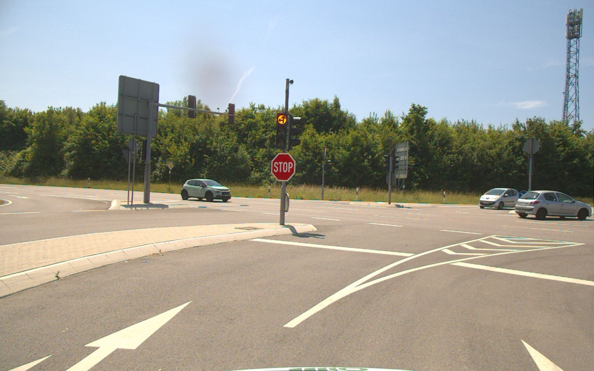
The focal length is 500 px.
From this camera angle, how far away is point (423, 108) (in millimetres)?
65895

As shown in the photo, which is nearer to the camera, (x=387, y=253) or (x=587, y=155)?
(x=387, y=253)

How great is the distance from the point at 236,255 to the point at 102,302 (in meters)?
4.32

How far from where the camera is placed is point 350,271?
8.91 metres

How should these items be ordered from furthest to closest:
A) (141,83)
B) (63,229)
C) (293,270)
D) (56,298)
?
(141,83) > (63,229) > (293,270) > (56,298)

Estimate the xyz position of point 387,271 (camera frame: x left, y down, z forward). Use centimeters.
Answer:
(-153, 152, 894)

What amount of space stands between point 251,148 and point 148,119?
36686 millimetres

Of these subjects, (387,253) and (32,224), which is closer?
(387,253)

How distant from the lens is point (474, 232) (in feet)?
59.3

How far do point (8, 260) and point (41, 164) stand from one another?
66.0m

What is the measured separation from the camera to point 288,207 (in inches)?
1199

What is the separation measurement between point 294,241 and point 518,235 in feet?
29.0

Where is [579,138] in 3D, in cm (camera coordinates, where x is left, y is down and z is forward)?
(-3657, -561, 6583)

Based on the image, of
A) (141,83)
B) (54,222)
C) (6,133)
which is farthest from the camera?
(6,133)

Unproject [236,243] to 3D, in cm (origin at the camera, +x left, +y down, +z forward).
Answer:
(164, 146, 1257)

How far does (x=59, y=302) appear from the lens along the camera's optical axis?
6223mm

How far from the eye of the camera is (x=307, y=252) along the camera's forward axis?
11335 mm

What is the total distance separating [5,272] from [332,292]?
15.1ft

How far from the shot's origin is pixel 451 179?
61.6 meters

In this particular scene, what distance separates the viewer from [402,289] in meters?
7.50

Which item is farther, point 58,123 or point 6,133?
point 6,133

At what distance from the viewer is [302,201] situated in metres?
37.4

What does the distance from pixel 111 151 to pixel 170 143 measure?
7.16 metres
